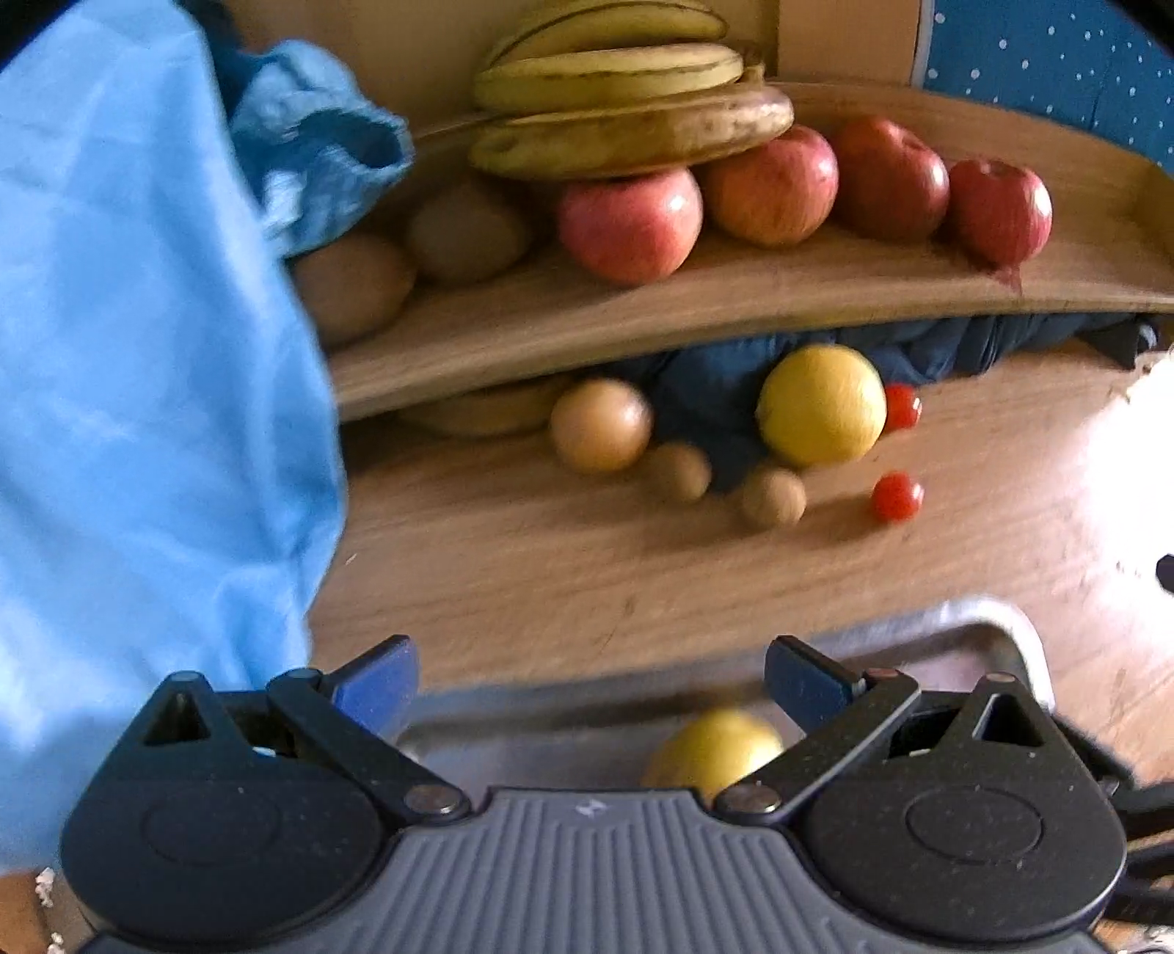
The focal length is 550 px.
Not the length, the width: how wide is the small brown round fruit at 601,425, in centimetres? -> Somewhere near 4.6 centimetres.
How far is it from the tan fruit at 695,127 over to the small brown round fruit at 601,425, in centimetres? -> I get 13.2 centimetres.
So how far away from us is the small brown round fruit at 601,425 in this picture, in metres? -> Around 0.238 metres.
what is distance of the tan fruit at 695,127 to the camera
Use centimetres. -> 15.8 centimetres.
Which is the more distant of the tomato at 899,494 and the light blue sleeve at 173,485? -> The tomato is the farther one.
